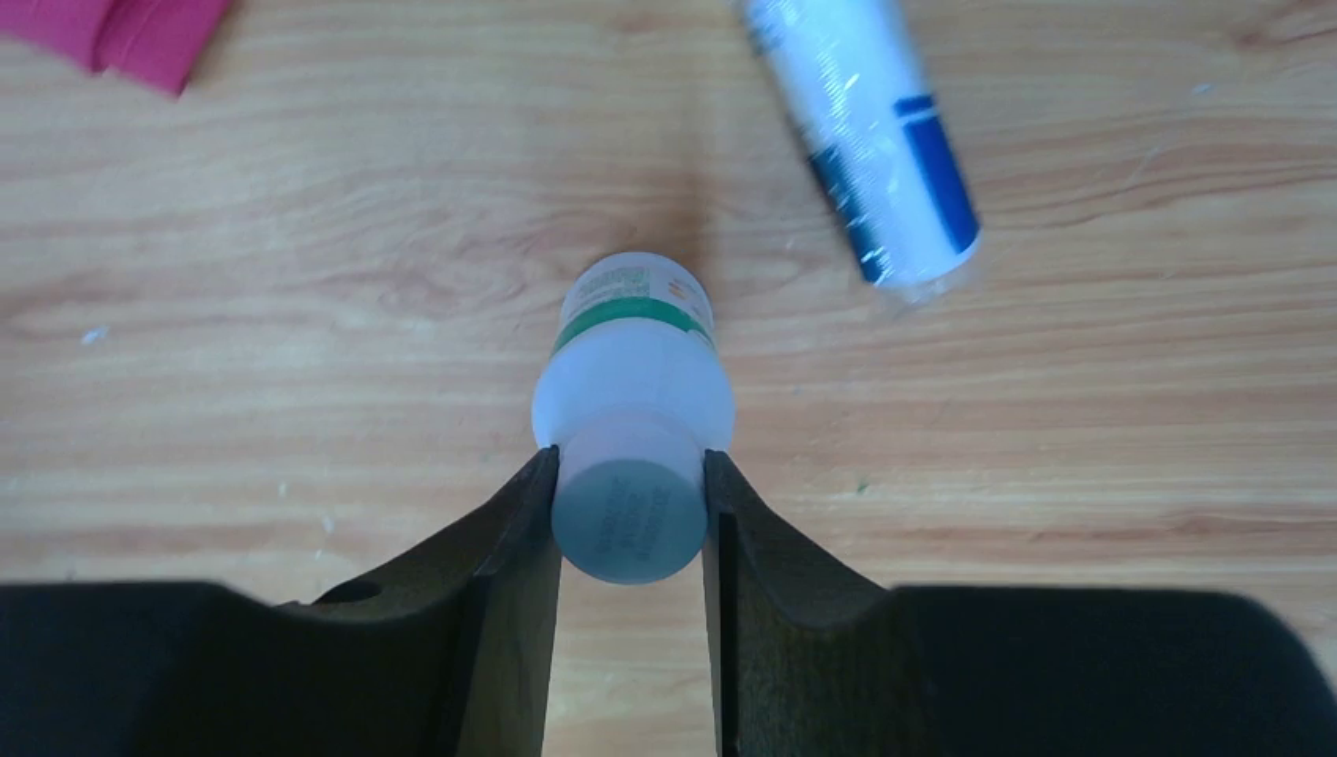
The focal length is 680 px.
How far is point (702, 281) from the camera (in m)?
0.205
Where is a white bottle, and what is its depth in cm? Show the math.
Pixel: (633, 395)
Opposite edges: (533, 417), (733, 417)
Apparent size = 733 - 533 = 200 px
Real size ≈ 4.4 cm
Distance = focal length * real size / apparent size = 680 * 4.4 / 200 = 15.0 cm
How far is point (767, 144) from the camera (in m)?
0.187
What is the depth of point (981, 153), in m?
0.187
